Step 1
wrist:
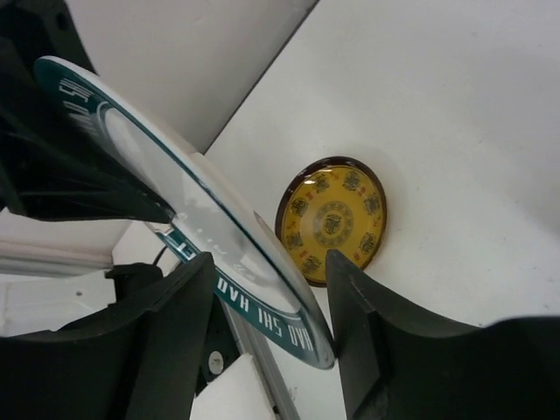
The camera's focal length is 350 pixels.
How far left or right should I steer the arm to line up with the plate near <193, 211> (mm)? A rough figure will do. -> 47 left
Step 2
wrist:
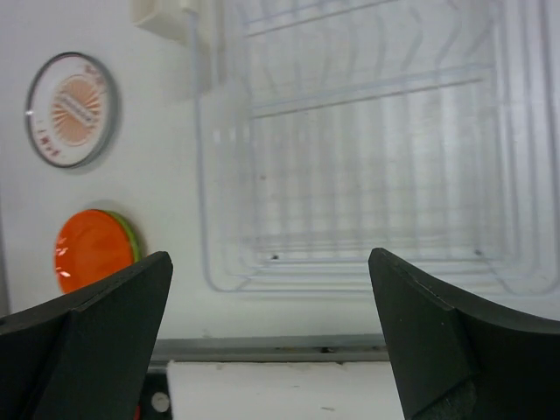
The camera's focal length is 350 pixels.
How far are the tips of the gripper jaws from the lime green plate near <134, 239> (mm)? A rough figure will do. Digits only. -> 417
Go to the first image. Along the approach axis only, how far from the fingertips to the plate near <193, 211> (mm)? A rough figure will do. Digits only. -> 52
